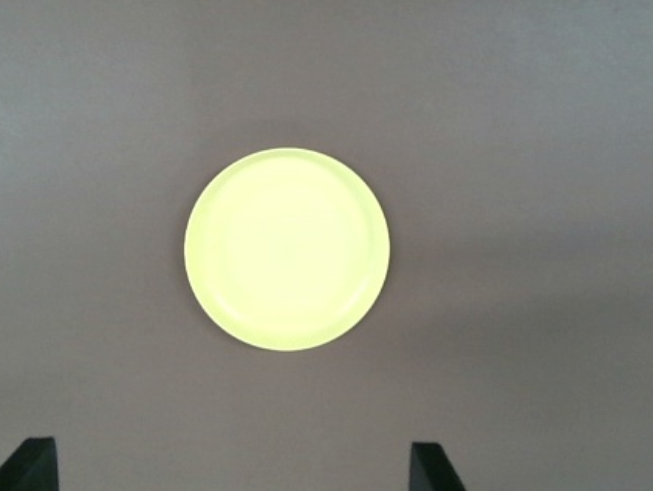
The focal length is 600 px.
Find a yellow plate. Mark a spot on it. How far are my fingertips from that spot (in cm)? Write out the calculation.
Where the fingertips would meet: pixel (239, 457), depth ≈ 16.4 cm
Yellow plate: pixel (287, 233), depth ≈ 54.6 cm
Ahead = object depth - fingertip depth = 54.6 - 16.4 = 38.2 cm
Right of the fingertips ≈ 1.8 cm
Down from the fingertips ≈ -6.5 cm
Straight-line distance = √(ahead² + right² + down²) = √(38.2² + 1.8² + (-6.5)²) = 38.8 cm
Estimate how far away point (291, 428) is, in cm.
57.7
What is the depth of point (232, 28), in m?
0.528
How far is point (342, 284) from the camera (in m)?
0.554
